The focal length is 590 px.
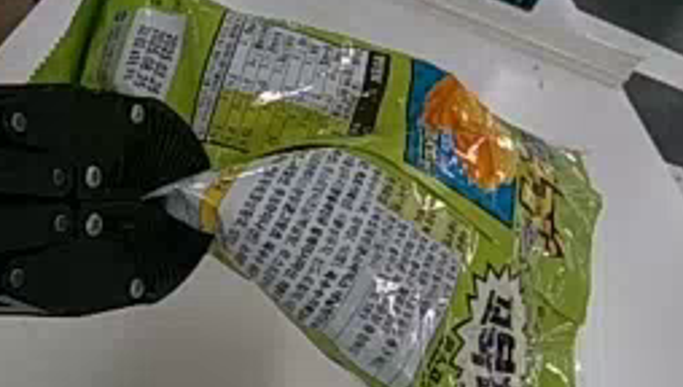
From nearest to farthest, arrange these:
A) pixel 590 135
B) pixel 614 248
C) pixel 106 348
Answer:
pixel 106 348 < pixel 614 248 < pixel 590 135

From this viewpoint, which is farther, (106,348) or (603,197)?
(603,197)

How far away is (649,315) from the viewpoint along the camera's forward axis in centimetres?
41.7

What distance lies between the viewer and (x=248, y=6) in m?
0.529

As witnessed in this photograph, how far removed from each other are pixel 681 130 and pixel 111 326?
2964 mm

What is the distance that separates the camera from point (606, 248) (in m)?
0.458

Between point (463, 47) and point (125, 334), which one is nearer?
point (125, 334)

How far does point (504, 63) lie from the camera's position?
0.641 m

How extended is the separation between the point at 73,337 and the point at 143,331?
2.9cm

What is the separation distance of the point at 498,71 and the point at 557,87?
0.266 ft

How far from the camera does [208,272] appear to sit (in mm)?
316

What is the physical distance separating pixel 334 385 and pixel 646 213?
37.2 cm

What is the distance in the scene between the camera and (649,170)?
1.907 feet

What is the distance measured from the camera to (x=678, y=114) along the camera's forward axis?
2.795 m

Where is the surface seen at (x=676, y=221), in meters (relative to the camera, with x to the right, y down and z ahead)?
(0.317, 0.027, 0.526)

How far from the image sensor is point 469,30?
25.99 inches

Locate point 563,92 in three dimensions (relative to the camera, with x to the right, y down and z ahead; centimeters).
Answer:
(25.2, -11.5, 64.4)
